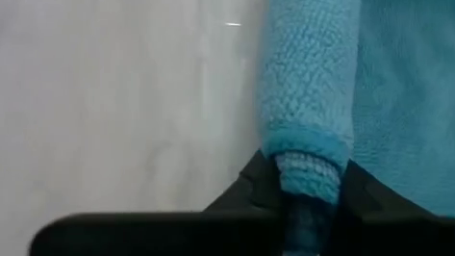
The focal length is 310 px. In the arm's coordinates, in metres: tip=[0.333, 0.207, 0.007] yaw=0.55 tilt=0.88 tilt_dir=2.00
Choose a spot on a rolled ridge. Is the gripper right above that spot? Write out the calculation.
Rolled ridge: at (305, 171)
Where the gripper would land: (301, 146)
Error right in the image ≈ -0.008 m
Error up in the image ≈ -0.019 m
Image right, in the arm's axes = (cos(yaw), sin(yaw)) = (cos(0.55), sin(0.55)) = (0.853, 0.523)
Image up, in the arm's axes = (-sin(yaw), cos(yaw)) = (-0.523, 0.853)
Move = error right × image right + error up × image up = -0.008 × (0.853, 0.523) + (-0.019) × (-0.523, 0.853) = (0.003, -0.020) m
Goal = tip + move = (0.333, 0.207) + (0.003, -0.020) = (0.336, 0.187) m
Length of the move = √(0.003² + (-0.020)²) = 0.02022 m
Lined up (within 0.02 m)? 0.02022 ≥ 0.02, so no
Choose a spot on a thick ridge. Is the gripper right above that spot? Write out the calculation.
Thick ridge: at (313, 44)
Where the gripper would land: (301, 146)
Error right in the image ≈ -0.003 m
Error up in the image ≈ 0.017 m
Image right, in the arm's axes = (cos(yaw), sin(yaw)) = (cos(0.55), sin(0.55)) = (0.853, 0.523)
Image up, in the arm's axes = (-sin(yaw), cos(yaw)) = (-0.523, 0.853)
Move = error right × image right + error up × image up = -0.003 × (0.853, 0.523) + 0.017 × (-0.523, 0.853) = (-0.011, 0.013) m
Goal = tip + move = (0.333, 0.207) + (-0.011, 0.013) = (0.322, 0.220) m
Length of the move = √((-0.011)² + 0.013²) = 0.017 m
Lined up (within 0.02 m)? 0.017 < 0.02, so yes
